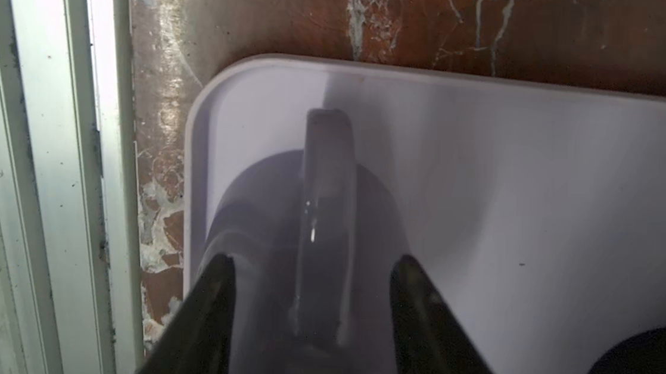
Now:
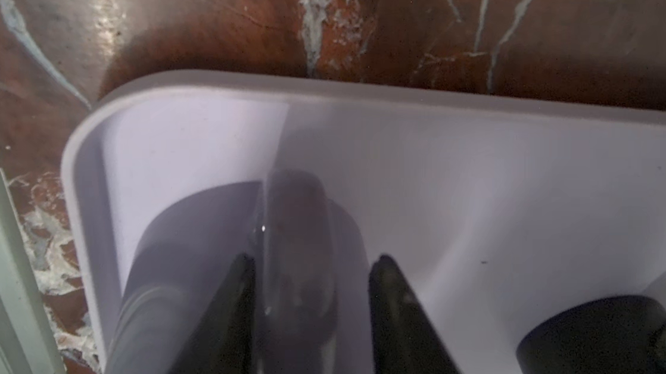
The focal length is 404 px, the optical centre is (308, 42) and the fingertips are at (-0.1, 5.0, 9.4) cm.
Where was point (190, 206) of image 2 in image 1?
[261, 168]
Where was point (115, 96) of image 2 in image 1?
[225, 68]
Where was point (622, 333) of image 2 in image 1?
out of view
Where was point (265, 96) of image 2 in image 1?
[323, 70]
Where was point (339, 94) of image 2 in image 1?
[375, 71]
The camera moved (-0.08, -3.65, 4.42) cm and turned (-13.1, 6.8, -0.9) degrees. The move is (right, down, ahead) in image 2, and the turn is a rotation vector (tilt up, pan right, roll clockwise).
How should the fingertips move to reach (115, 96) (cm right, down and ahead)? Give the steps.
Match in image 1: (225, 68)
Lens distortion: small
Without the rotation = (225, 68) rotated by (13.1, -6.8, 0.9) degrees = (172, -28)
Disparity in y = -28 - 96 = -124 px
Pixels from centre = -28 - 42 = -70 px
Depth = (focal length × move down - pixels from centre × move ahead) / disparity = (404 × (-3.65) - (-70) × 4.42) / (-124) = (-1474.6 - (-309.4)) / (-124) = -1165.2 / (-124) = 9.4 cm
Right of the camera = (x - centre x) × depth / focal length = (115 - 308) × 9.4 / 404 = -4.5 cm
Down from the camera = (y - centre y) × depth / focal length = (96 - 42) × 9.4 / 404 = 1.3 cm
From the fingertips = (right, down, depth) - fingertips = (-4.5, 1.3, 9.4) - (-0.1, 5.0, 9.4) = (-4.4, -3.7, 0.0) cm
Between the fingers? no
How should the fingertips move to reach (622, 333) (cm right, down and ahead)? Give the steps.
Match in image 1: out of view, so can't triangulate
Depth by eye ≈ 19.2 cm
Right of the camera ≈ 15.0 cm
Down from the camera ≈ 13.0 cm
From the fingertips = (right, down, depth) - fingertips = (15.0, 13.0, 19.2) - (-0.1, 5.0, 9.4) = (15.1, 8.0, 9.8) cm
Between the fingers? no
